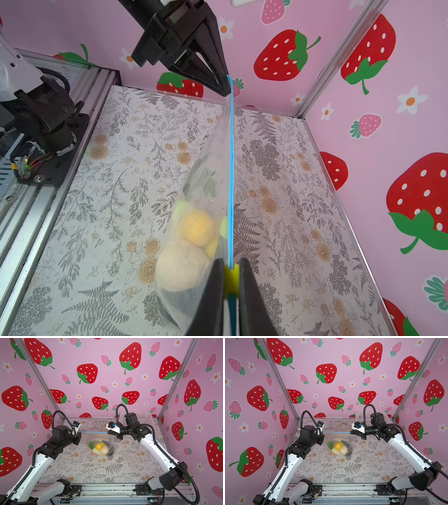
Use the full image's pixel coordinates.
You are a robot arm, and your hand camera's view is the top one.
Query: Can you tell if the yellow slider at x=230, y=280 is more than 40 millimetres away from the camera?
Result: Yep
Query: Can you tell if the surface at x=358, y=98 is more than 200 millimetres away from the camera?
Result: Yep
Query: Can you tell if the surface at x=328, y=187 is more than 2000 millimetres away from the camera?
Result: Nope
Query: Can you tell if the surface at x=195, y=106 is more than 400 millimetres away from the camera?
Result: Yep
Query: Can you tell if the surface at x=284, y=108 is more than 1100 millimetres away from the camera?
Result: Nope
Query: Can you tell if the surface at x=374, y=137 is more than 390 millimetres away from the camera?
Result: Yep
